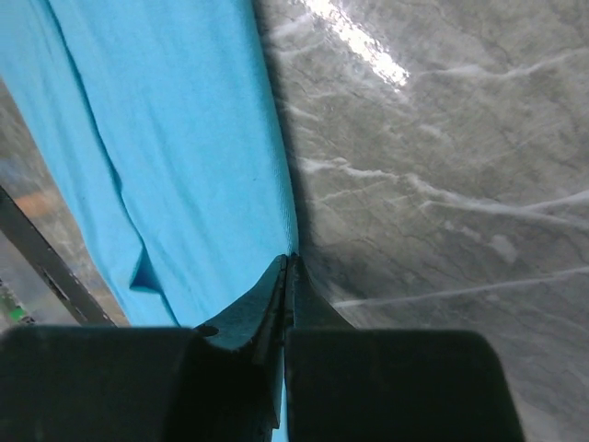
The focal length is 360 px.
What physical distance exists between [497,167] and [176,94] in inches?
4.90

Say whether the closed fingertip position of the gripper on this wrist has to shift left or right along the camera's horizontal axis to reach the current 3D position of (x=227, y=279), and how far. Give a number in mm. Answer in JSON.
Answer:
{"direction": "left", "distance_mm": 33}

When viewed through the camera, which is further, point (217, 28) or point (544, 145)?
point (217, 28)

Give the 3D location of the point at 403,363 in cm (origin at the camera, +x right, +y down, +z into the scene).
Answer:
(0.9, 1.3, 3.2)

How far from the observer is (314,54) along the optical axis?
10.9cm

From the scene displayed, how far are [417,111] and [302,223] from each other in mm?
65

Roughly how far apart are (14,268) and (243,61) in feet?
2.168

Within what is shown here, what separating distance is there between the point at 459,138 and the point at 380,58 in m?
0.030

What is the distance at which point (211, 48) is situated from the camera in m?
0.125

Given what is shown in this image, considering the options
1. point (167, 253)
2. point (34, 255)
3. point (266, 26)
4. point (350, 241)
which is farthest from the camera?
point (34, 255)

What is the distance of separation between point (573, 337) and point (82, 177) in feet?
0.912

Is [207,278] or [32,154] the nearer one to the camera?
[207,278]

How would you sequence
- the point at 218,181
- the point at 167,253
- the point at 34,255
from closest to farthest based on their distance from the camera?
the point at 218,181
the point at 167,253
the point at 34,255

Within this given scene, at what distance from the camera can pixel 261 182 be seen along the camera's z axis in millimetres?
140

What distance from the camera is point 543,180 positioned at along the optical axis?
0.088 m

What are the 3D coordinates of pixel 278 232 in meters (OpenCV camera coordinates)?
(-0.009, 0.005, 0.147)

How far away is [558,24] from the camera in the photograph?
0.074 m

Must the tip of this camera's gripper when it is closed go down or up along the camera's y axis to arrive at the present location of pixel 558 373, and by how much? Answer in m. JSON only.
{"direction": "down", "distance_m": 0.029}

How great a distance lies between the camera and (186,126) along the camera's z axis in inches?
6.14

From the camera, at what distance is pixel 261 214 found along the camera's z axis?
14.9 cm

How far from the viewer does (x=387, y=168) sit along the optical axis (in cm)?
11.2

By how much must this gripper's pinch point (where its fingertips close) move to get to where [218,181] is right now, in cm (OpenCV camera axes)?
(-3.1, -3.5, 0.9)

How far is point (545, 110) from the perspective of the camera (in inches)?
3.22

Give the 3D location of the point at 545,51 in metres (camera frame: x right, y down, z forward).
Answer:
(0.052, -0.036, 0.077)

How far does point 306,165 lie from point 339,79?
3.3cm

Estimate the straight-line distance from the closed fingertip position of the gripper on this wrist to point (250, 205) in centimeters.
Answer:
2.9

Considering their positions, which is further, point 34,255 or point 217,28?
point 34,255
